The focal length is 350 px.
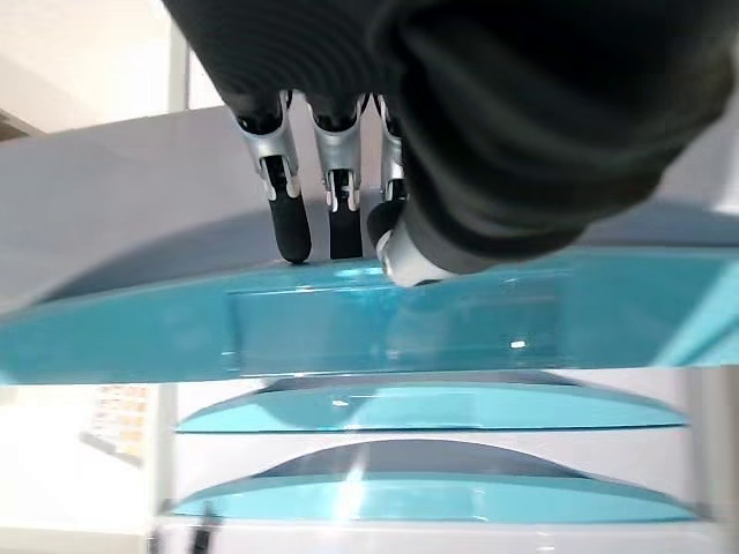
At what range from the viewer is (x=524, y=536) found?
0.225 m

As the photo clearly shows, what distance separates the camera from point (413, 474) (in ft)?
0.759

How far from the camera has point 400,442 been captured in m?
0.235

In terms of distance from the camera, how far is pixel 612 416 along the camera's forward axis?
8.73 inches
